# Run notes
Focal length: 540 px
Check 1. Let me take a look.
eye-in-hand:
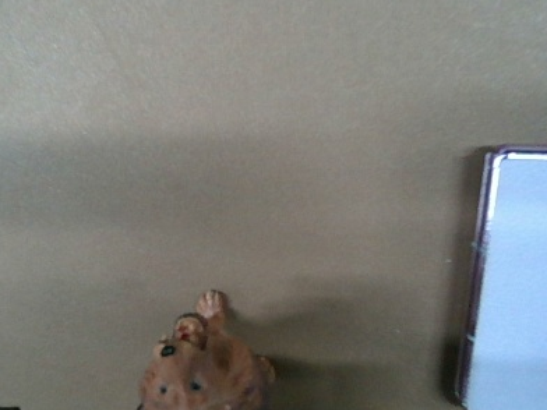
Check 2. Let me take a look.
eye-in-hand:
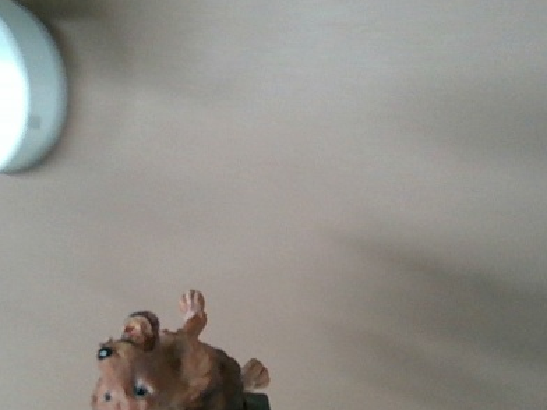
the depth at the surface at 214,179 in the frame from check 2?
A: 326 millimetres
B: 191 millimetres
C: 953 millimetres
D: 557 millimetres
A
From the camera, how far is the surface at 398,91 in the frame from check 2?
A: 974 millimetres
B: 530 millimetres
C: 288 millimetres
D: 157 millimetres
C
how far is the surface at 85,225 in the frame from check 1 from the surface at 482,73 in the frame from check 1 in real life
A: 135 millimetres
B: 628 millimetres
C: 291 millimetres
A
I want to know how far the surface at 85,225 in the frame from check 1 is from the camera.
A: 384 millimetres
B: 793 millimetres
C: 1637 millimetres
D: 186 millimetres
D
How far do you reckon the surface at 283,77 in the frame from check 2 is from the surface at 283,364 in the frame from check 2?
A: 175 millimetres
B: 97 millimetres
A
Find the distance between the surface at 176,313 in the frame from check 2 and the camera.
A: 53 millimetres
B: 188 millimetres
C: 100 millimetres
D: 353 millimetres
D
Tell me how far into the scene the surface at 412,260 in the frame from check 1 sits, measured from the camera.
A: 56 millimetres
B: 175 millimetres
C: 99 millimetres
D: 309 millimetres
B
